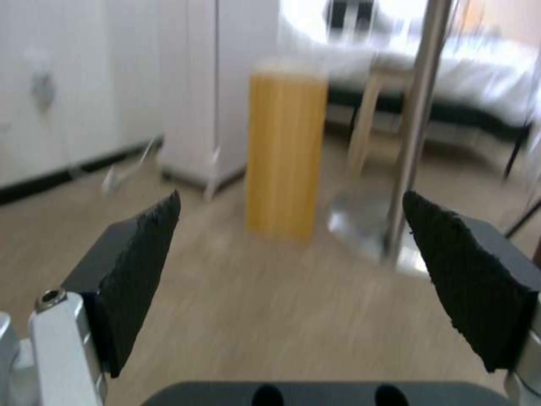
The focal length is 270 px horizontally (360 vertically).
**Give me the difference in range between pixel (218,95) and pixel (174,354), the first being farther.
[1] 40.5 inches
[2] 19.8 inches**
[2]

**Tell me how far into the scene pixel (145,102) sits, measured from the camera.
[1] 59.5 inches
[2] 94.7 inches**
[1]

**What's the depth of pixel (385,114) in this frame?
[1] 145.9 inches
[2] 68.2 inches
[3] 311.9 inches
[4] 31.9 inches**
[2]

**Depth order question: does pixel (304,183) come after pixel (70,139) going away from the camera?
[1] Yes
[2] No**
[2]

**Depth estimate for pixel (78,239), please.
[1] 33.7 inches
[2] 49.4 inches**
[1]

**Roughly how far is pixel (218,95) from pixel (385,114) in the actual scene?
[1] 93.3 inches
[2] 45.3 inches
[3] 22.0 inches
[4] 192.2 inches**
[2]

